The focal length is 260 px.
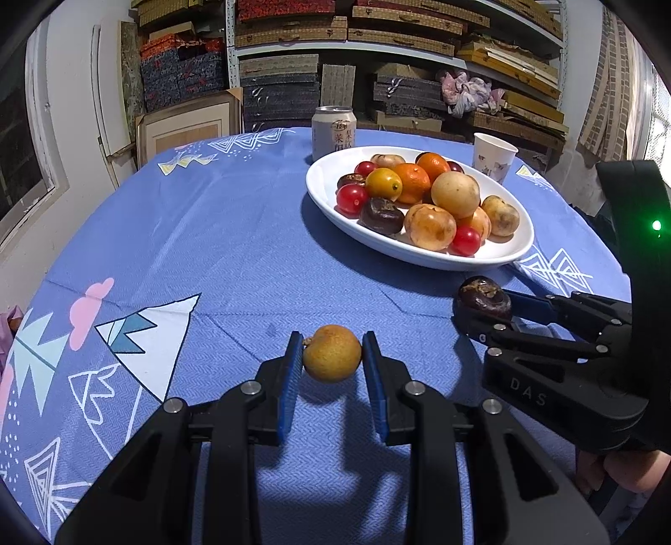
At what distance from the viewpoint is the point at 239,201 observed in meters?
0.28

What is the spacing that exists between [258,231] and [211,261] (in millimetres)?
56

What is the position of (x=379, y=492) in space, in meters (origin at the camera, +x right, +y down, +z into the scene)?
(0.024, 0.109, 0.094)

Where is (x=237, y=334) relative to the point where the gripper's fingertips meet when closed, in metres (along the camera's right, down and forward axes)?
(-0.062, 0.004, 0.030)

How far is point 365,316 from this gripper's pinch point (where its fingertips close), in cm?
4.9

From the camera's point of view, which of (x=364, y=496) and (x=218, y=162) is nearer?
(x=364, y=496)

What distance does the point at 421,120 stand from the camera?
1085 millimetres

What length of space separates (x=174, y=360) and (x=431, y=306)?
0.19 metres

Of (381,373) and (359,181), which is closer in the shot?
(381,373)

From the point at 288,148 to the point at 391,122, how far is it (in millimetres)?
964

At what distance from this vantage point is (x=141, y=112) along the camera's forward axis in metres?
0.96

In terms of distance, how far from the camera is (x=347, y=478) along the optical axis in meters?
0.10

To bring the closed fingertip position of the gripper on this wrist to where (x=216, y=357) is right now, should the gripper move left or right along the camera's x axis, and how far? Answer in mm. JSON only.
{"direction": "left", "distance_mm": 73}

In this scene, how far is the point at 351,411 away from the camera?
0.13 meters

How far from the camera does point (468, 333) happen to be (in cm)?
15.5

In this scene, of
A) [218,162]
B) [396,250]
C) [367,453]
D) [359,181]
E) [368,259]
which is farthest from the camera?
[218,162]

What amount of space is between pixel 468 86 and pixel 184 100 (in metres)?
1.49

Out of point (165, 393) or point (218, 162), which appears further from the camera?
point (218, 162)

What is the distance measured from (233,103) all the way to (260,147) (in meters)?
0.86

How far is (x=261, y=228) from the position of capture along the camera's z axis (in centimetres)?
24.3

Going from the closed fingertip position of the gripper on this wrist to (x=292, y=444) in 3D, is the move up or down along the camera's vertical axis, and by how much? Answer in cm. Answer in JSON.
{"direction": "down", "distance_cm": 5.4}

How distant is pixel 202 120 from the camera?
980mm

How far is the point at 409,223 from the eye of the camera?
196 millimetres

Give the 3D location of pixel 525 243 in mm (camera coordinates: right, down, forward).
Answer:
(180, -30, 189)

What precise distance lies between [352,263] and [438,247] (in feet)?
0.23

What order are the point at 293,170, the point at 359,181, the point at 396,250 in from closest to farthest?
the point at 396,250
the point at 359,181
the point at 293,170

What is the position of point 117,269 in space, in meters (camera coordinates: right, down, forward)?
(-0.223, -0.006, 0.200)
